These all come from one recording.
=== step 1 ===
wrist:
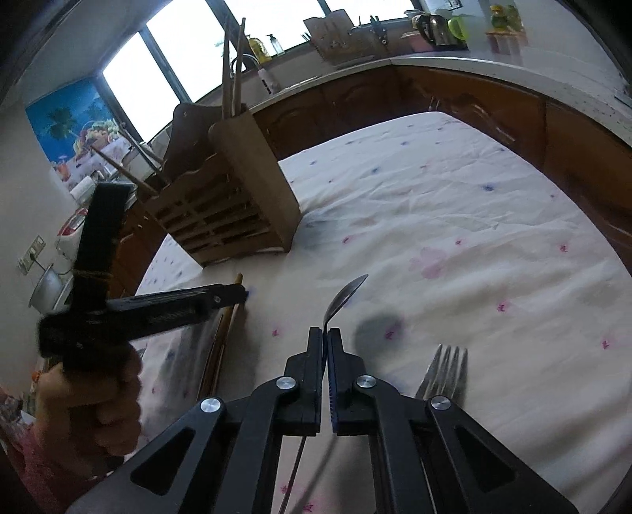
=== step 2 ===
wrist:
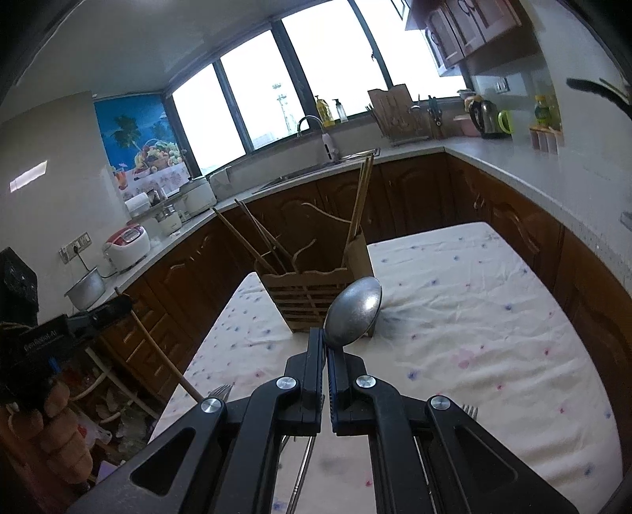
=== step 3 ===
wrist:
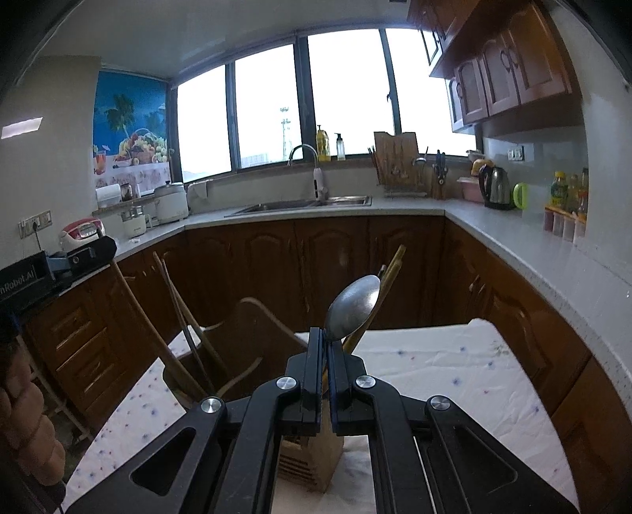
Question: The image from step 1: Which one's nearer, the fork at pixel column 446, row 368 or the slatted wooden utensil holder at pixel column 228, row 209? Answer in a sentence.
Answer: The fork is the nearer one.

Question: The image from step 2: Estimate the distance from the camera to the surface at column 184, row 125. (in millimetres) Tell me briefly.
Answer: Around 1876 millimeters.

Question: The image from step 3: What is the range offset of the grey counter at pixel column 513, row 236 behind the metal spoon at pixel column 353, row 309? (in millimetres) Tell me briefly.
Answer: Around 441 millimeters deeper.

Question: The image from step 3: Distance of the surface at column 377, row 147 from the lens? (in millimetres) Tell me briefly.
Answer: 1321 millimeters or so.

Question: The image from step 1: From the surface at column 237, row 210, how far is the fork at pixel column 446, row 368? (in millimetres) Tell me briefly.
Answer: Around 206 millimeters, point to point.

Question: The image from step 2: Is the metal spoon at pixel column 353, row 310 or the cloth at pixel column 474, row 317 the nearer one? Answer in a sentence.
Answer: The metal spoon is closer to the camera.

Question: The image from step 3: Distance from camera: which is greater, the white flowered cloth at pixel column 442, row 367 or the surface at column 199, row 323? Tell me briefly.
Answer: Probably the surface at column 199, row 323.

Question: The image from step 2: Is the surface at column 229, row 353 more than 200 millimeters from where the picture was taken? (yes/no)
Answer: Yes

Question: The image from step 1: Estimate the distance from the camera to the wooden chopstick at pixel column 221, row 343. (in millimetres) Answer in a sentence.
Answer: It's roughly 193 millimeters from the lens.

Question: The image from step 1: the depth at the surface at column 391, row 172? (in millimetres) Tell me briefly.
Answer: Close to 257 millimeters.

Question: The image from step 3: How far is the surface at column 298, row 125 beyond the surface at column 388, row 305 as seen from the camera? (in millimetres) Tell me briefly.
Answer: Roughly 400 millimeters farther from the camera.

